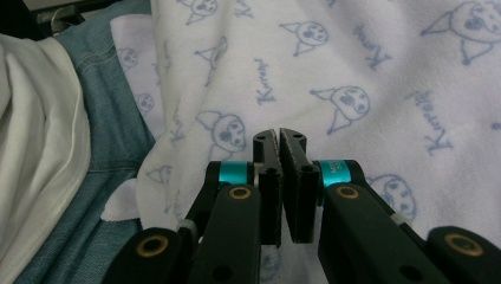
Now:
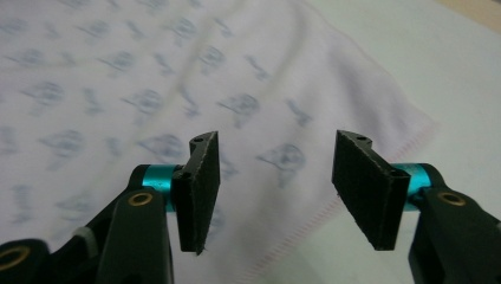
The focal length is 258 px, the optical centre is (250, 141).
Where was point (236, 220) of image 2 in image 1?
out of view
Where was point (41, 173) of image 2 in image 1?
[444, 0]
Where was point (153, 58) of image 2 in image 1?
out of view
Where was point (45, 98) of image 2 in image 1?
out of view
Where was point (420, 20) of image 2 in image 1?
out of view
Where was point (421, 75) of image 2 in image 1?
out of view
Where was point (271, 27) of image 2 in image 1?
out of view
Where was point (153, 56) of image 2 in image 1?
out of view
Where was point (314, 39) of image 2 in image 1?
out of view
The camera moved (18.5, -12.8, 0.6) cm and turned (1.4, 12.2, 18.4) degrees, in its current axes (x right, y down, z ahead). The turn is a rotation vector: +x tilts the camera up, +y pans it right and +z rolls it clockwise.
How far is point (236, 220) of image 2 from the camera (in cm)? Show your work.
Match in image 1: out of view, so can't triangulate
Depth by eye ≈ 14.7 cm
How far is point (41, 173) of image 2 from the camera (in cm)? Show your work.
Match in image 1: (444, 0)
Lens distortion: small
With the camera's turn undone = (444, 0) rotated by (-1.4, -12.2, -18.4) degrees = (323, -17)
Disparity in x = 323 - 41 = 282 px
Pixels from centre = 323 - 250 = 73 px
Depth = (focal length * move right - pixels from centre * move ahead) / disparity = (258 * 18.5 - 73 * 0.6) / 282 = (4773 - 43.8) / 282 = 4729.2 / 282 = 16.8 cm
